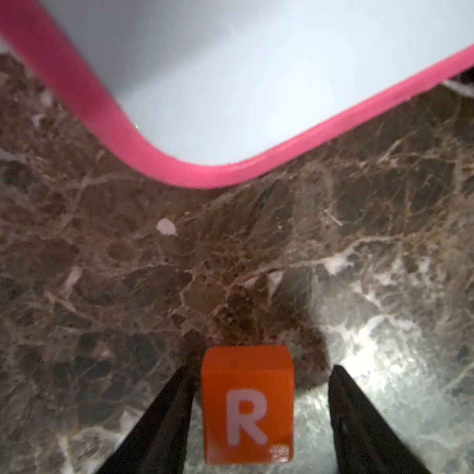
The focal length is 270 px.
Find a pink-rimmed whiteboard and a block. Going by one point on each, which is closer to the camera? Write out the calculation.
Pink-rimmed whiteboard: pixel (209, 101), depth ≈ 4.7 cm
Block: pixel (248, 376), depth ≈ 8.3 cm
Depths: 4.7 < 8.3
Answer: pink-rimmed whiteboard
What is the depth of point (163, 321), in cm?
9.6
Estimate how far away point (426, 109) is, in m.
0.092
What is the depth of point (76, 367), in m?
0.096
